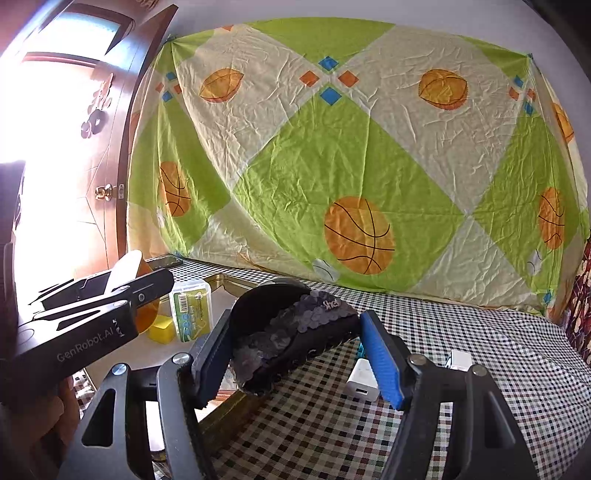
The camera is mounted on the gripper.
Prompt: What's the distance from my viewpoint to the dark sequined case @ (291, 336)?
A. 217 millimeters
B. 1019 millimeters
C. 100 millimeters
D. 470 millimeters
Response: C

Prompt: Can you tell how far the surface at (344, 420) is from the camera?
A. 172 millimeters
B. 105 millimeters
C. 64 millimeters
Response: A

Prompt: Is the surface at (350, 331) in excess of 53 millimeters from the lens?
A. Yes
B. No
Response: A

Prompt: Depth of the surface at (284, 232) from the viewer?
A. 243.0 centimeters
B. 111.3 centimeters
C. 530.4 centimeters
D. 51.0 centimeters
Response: D

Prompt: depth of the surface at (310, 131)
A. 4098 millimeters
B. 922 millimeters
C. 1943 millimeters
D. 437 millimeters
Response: D

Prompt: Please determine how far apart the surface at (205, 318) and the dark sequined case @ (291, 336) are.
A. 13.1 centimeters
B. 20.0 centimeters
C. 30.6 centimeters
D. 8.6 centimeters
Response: B

